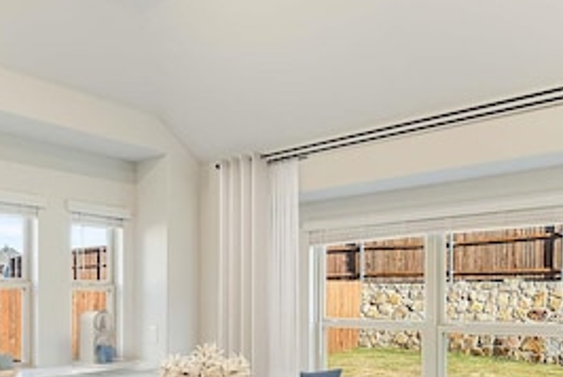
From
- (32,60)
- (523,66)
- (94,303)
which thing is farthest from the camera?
(94,303)

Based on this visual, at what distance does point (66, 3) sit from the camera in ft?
10.5

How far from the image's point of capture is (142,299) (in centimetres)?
424

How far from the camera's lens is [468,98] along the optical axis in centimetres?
303

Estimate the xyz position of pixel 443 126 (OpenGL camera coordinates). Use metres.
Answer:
(0.85, 0.30, -3.13)

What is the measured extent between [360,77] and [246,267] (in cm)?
143

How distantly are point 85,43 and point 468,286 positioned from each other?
2.64m

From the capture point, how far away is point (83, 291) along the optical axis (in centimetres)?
412

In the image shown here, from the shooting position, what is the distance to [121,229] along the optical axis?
14.3ft

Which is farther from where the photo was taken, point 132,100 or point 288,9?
point 132,100

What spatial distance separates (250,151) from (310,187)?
0.53 m

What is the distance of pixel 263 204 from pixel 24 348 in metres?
1.89

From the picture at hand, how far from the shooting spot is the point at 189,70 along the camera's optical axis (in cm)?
366

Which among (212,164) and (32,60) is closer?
(32,60)

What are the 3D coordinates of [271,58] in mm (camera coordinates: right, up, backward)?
(-55, 684, -3341)

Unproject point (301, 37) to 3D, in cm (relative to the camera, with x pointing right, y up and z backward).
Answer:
(10, 75, -316)

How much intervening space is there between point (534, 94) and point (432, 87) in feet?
1.63

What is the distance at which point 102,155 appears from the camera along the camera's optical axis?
4276 mm

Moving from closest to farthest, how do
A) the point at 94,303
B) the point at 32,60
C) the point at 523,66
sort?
1. the point at 523,66
2. the point at 32,60
3. the point at 94,303

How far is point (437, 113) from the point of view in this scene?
124 inches

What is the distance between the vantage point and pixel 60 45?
341 cm

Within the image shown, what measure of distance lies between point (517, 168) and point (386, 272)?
109cm

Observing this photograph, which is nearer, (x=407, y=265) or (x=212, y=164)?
(x=407, y=265)
